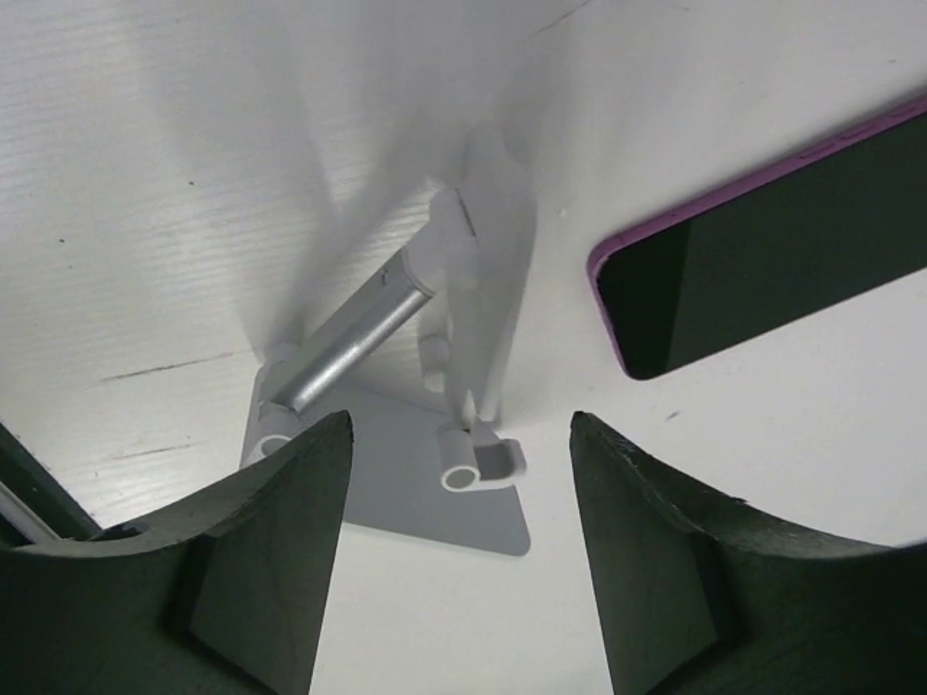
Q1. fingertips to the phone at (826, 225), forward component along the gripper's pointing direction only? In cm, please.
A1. Roughly 8cm ahead of the tips.

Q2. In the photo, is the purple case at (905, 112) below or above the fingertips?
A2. In the photo, the purple case at (905, 112) is above the fingertips.

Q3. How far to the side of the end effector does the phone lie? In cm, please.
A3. About 13cm right.

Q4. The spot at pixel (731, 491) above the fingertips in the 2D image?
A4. No.

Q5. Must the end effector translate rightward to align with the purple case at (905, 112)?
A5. yes

